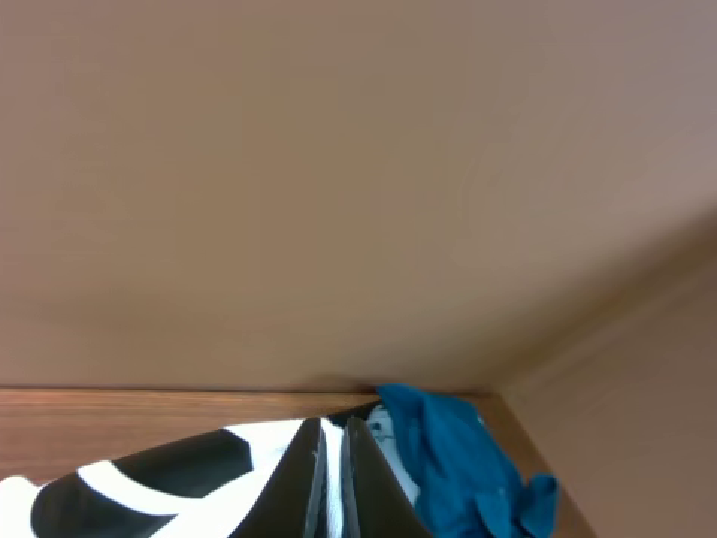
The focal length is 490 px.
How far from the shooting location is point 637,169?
54.8cm

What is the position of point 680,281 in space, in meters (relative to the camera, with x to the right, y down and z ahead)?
(0.525, 0.021, 0.808)

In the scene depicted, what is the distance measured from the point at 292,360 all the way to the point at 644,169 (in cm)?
46.7

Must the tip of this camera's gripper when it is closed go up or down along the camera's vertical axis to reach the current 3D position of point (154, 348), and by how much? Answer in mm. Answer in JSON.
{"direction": "down", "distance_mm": 49}

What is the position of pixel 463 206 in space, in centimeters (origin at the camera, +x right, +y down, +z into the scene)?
(10.5, -6.2, 49.2)

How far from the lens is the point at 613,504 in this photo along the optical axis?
842mm

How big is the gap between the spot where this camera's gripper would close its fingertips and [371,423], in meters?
0.54

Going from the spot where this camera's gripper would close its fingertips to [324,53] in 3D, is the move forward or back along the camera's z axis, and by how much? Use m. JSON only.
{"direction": "forward", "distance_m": 0.224}

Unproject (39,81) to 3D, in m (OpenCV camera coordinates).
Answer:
(-0.184, -0.108, 0.270)

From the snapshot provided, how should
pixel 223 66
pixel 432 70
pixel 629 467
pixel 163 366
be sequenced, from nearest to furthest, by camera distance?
pixel 223 66 < pixel 432 70 < pixel 163 366 < pixel 629 467

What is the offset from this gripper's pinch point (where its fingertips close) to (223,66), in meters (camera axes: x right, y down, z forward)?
(-0.081, -0.162, 0.207)

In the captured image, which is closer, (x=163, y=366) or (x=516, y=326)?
(x=163, y=366)

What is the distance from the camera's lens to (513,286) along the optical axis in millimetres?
654

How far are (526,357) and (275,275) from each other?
1.925ft

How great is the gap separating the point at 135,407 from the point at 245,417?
13.4 cm

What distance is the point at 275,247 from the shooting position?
17.45 inches

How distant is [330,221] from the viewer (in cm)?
44.3

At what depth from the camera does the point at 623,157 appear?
0.52 meters

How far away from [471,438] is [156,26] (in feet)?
1.89

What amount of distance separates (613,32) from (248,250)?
1.145ft

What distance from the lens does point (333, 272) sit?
50.2 centimetres

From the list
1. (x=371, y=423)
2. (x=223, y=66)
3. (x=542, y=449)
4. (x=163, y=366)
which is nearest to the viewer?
(x=223, y=66)

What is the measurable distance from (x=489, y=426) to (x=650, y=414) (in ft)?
0.86

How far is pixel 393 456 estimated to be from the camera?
1.959 ft

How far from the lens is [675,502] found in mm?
781

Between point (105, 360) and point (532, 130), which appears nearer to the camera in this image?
point (532, 130)

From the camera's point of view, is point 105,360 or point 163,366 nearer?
point 105,360
